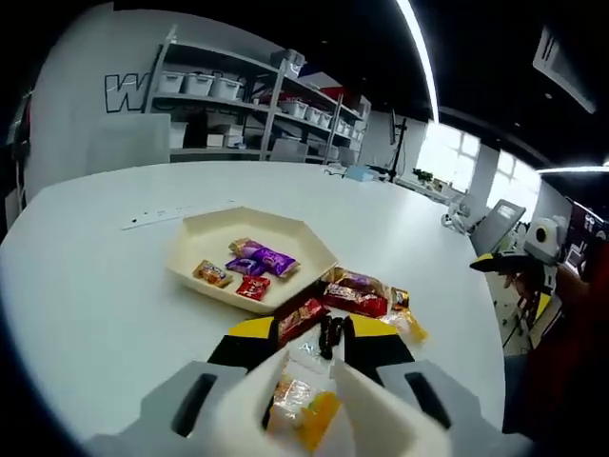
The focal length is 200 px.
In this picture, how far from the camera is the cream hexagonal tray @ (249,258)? Along the camera's viewing axis, the cream hexagonal tray @ (249,258) is 0.23 meters out.
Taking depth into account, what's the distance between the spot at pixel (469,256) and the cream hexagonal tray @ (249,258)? The estimated distance from the cream hexagonal tray @ (249,258) to the spot at pixel (469,256) is 0.59 meters.
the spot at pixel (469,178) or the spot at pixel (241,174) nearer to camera For the spot at pixel (469,178) versus the spot at pixel (241,174), closer to the camera is the spot at pixel (241,174).
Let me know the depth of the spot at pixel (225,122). The spot at pixel (225,122) lies at roughly 2.24 meters from the camera.
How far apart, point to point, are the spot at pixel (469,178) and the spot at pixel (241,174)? distance from the spot at pixel (469,178) to the spot at pixel (241,174) is roughly 5.52 meters
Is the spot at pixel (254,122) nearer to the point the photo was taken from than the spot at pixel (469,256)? Nope.
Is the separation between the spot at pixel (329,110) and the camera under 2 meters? Nope.
